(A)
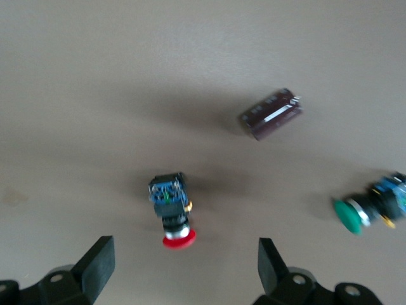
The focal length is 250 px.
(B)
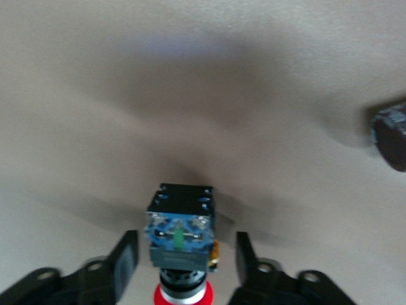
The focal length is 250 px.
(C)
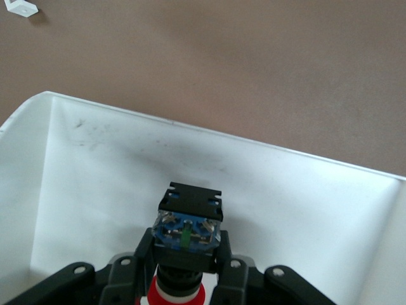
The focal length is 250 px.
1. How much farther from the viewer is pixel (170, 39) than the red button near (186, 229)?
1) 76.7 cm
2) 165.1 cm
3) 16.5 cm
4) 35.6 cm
3
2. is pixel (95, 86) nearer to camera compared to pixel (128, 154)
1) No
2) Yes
1
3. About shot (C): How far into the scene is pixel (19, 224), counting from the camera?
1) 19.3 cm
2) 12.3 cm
1
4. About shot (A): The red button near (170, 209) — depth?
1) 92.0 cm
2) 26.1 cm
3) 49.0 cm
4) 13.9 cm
2
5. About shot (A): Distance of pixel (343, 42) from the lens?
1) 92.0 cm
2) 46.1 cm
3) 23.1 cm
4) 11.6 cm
3
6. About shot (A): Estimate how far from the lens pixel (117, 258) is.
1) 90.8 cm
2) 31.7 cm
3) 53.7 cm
2
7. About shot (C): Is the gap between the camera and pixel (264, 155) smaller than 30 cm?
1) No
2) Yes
2
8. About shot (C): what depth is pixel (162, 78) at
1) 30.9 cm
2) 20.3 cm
1
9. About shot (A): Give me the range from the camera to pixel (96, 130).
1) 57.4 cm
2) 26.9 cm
2
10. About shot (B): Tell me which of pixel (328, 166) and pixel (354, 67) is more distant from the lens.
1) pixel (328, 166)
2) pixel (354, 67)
1
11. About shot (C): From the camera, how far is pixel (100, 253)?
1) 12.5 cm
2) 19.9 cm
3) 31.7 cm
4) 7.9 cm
2
